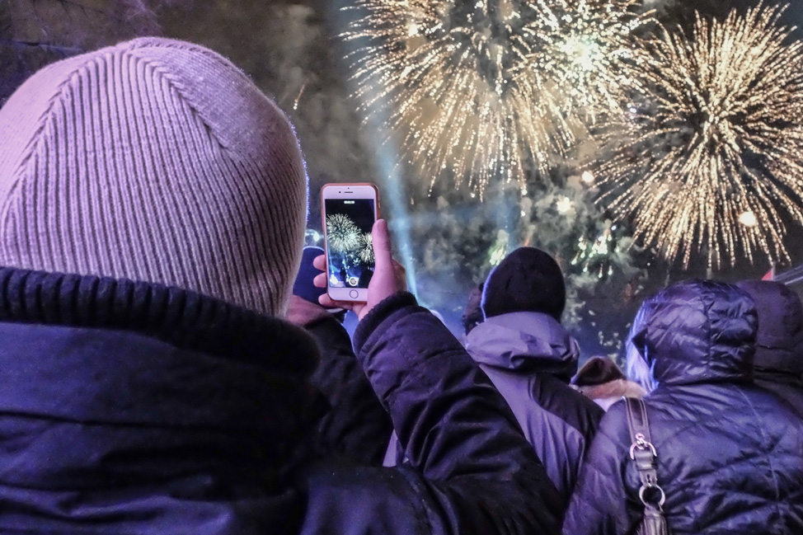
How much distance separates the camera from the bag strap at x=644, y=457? 1.51 m.
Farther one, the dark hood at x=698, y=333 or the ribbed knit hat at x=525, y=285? The ribbed knit hat.
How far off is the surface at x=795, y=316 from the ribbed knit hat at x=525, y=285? 0.82 m.
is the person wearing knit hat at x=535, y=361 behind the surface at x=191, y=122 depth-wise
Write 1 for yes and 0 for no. 1
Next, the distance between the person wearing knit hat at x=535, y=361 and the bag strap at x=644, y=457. 0.41 m.
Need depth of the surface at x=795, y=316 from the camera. 2.15 m.
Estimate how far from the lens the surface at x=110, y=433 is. 0.81 m.
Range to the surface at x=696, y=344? 1.59 m.
